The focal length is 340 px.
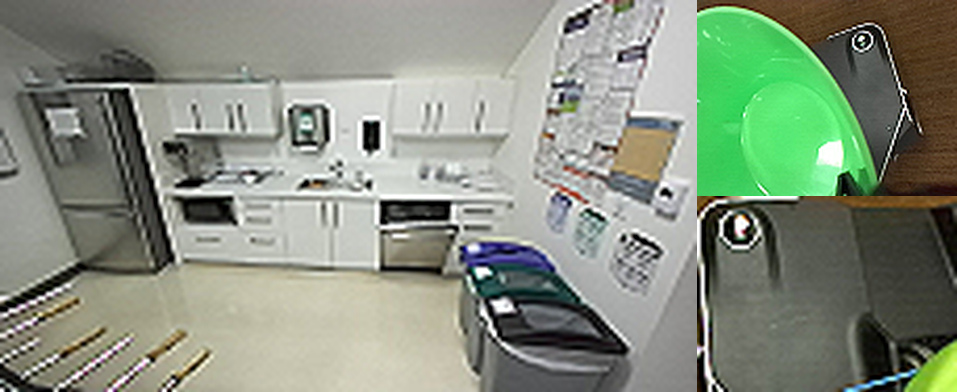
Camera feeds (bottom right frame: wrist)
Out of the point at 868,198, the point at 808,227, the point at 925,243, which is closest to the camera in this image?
the point at 808,227

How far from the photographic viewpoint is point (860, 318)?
18.82 inches

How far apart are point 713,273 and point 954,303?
1.281ft

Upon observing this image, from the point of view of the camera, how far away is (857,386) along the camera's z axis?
440 mm

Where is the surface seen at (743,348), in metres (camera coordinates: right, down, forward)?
(-0.104, 0.069, 0.424)

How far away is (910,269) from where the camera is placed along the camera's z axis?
0.585m

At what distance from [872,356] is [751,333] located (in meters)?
0.159

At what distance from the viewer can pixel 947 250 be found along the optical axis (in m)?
0.615

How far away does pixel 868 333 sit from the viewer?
460mm

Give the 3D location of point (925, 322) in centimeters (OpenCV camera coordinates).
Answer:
(15.7, 4.6, 55.0)

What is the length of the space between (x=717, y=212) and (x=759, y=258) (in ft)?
0.276

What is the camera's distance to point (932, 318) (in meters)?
0.556

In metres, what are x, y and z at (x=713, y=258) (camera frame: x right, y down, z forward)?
(-0.149, -0.047, 0.449)

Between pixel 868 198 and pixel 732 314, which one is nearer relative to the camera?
pixel 732 314

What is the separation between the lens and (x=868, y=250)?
0.576 m

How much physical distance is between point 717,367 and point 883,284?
11.34 inches

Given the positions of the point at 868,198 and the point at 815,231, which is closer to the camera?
the point at 815,231

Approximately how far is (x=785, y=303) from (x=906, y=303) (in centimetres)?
20.7

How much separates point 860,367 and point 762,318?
0.474 ft

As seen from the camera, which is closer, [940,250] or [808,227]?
[808,227]

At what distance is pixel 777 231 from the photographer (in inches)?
19.29

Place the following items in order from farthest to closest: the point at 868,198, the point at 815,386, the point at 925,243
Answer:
the point at 868,198, the point at 925,243, the point at 815,386

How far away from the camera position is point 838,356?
451 mm
